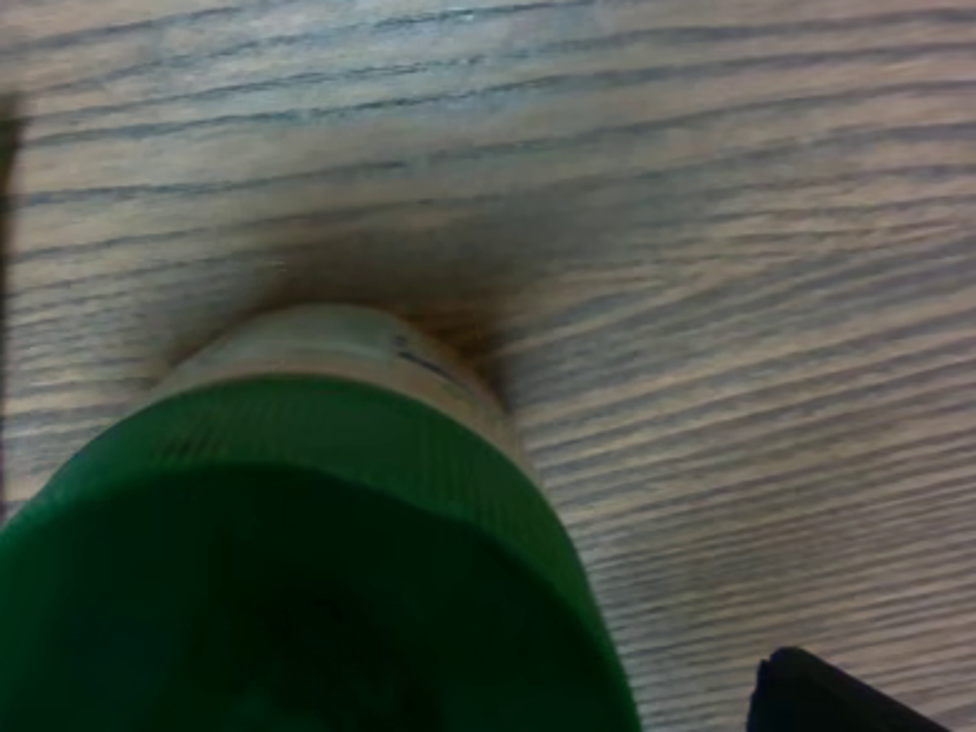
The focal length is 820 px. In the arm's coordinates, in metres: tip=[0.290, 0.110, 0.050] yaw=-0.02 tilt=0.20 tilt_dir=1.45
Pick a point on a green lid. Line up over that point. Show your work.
Green lid: pixel (267, 645)
Where the gripper would land: (379, 502)
Error right in the image ≈ -0.009 m
Error up in the image ≈ 0.020 m (measured in the arm's xy plane; from this camera angle, the point appears below the landing spot)
Image right, in the arm's axes = (cos(yaw), sin(yaw)) = (cos(-0.02), sin(-0.02)) = (1.000, -0.020)
Image up, in the arm's axes = (-sin(yaw), cos(yaw)) = (0.020, 1.000)
Move = error right × image right + error up × image up = -0.009 × (1.000, -0.020) + 0.020 × (0.020, 1.000) = (-0.009, 0.020) m
New position = tip + move = (0.290, 0.110) + (-0.009, 0.020) = (0.281, 0.130) m
Distance to move = √((-0.009)² + 0.020²) = 0.022 m
Lined up before moving (within 0.02 m)? 0.022 ≥ 0.02, so no
